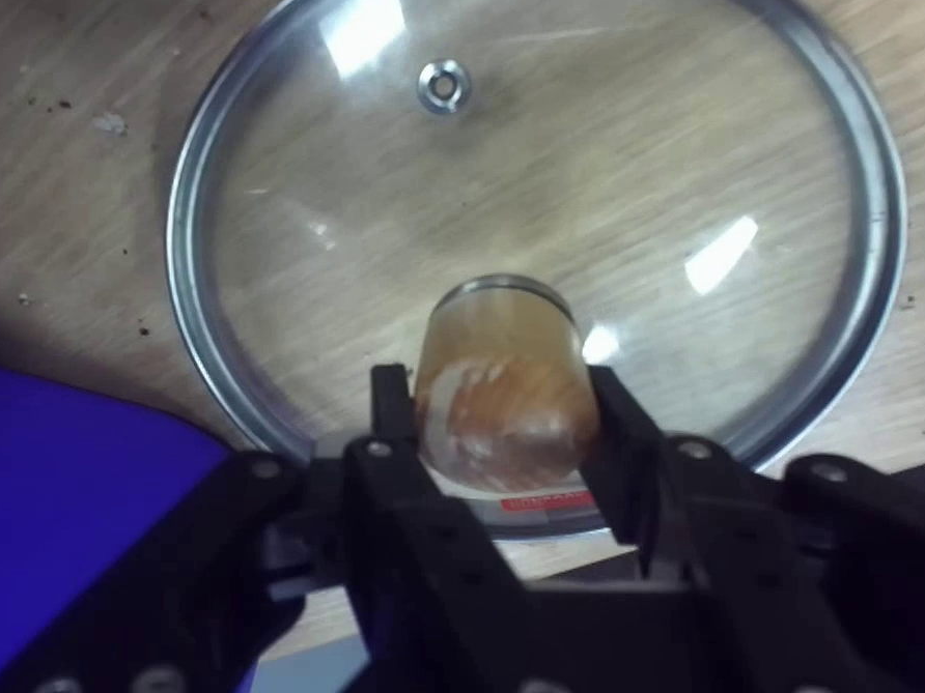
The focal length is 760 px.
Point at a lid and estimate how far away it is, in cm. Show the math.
Pixel: (579, 116)
Endpoints: (173, 197), (904, 209)
Size in the image = √((904 − 173)² + (209 − 197)²) = 731 px
Physical size ≈ 16.8 cm
Distance = focal length × physical size ÷ size in the image = 760 × 16.8 ÷ 731 = 17.5 cm
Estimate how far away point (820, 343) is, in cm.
18.5
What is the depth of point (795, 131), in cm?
16.0
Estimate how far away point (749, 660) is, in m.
0.074
